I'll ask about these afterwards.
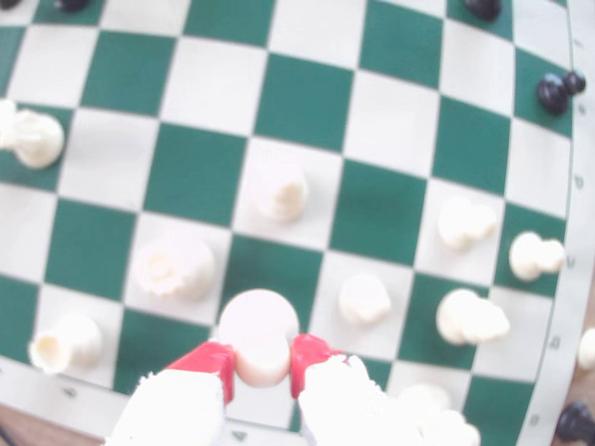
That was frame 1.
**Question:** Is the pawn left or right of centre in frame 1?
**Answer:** right

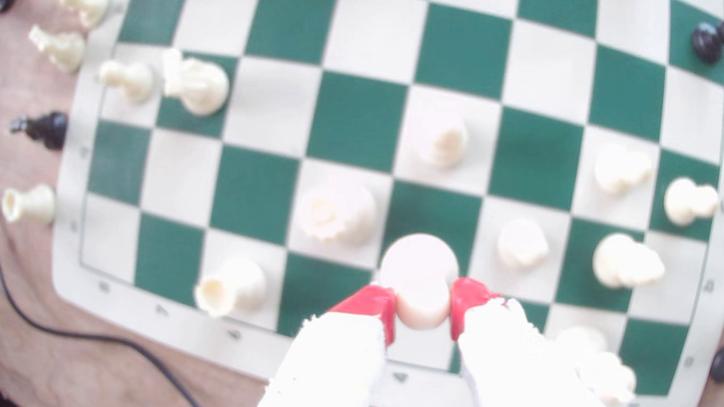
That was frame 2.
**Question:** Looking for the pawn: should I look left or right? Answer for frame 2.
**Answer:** right

